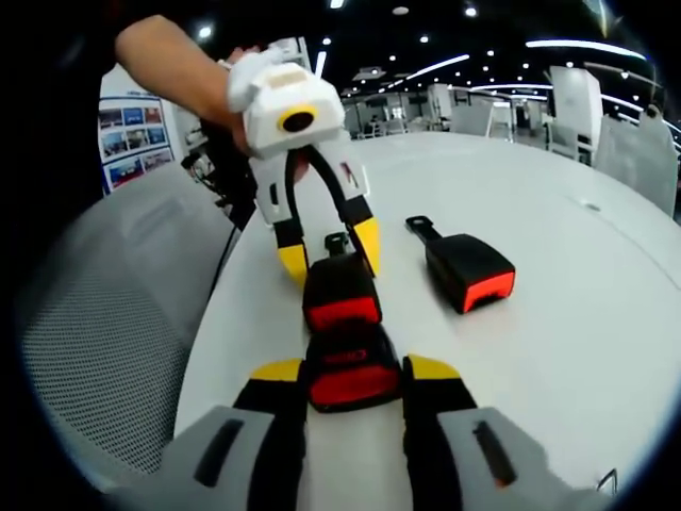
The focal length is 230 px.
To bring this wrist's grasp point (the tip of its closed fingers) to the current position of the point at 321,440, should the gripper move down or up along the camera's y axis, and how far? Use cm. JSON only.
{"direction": "down", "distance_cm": 3.4}

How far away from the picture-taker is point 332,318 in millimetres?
136

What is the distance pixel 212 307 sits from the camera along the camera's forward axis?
20.5cm

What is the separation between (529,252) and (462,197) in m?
0.166

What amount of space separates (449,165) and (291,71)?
496mm

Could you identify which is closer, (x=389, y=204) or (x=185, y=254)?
(x=185, y=254)

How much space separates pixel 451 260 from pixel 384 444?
0.126 meters

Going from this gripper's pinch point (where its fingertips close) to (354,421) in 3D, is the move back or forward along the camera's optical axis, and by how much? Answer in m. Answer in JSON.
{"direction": "back", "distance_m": 0.027}

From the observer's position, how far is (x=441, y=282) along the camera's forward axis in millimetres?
161

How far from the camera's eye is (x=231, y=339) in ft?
0.539

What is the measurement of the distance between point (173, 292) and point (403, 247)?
0.260 m

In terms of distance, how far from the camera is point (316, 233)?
0.972 feet

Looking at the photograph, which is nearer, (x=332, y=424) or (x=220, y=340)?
(x=332, y=424)

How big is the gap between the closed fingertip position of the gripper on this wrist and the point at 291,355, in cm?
4.8

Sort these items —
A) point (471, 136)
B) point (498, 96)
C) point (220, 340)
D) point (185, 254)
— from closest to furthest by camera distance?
point (220, 340), point (185, 254), point (471, 136), point (498, 96)

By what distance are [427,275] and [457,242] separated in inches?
1.52

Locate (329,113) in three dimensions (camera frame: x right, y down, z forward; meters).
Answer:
(-0.013, -0.095, 0.122)

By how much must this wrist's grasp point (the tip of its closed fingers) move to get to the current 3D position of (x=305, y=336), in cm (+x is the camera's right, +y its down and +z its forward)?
(-3.5, -0.6, 3.1)

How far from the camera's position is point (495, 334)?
0.396 ft

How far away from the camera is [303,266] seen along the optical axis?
0.183 m

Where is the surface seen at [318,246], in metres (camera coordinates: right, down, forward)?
(-0.036, -0.018, 0.264)

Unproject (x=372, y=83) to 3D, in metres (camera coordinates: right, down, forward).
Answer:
(0.643, -4.769, 4.621)

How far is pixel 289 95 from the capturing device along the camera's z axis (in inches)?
4.24

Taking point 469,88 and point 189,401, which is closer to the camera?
point 189,401

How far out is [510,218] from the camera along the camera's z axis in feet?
0.772

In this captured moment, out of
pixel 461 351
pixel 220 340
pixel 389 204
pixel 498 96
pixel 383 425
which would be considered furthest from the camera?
pixel 498 96

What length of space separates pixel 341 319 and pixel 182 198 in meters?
0.317
